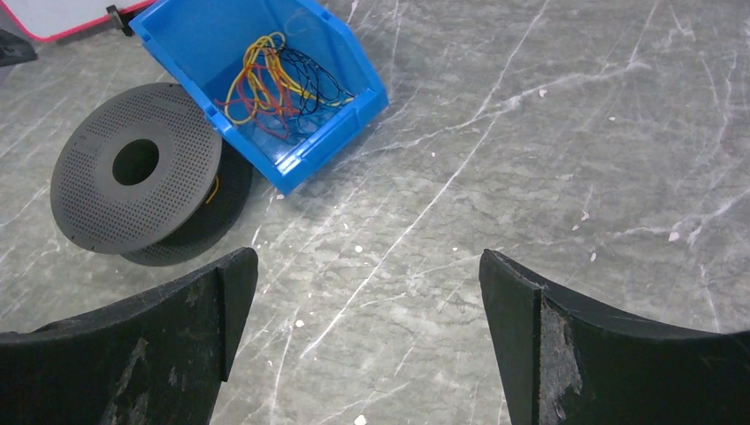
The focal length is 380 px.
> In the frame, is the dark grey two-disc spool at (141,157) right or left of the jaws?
left
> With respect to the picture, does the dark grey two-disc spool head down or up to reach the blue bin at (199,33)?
up
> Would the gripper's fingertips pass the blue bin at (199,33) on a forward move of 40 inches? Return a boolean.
true
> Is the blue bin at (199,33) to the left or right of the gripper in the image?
left
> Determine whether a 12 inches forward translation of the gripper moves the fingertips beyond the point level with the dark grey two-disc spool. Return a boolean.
true
